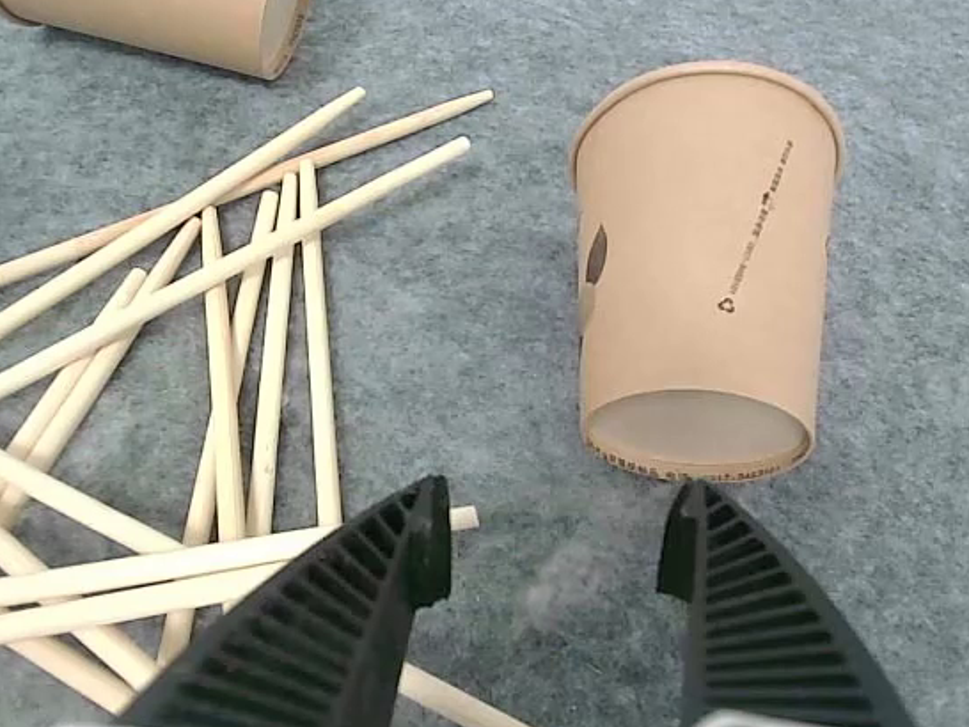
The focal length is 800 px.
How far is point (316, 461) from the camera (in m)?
0.191
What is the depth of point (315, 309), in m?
0.215
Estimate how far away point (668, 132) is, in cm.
18.1
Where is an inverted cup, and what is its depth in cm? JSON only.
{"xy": [705, 275], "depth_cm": 16.8}
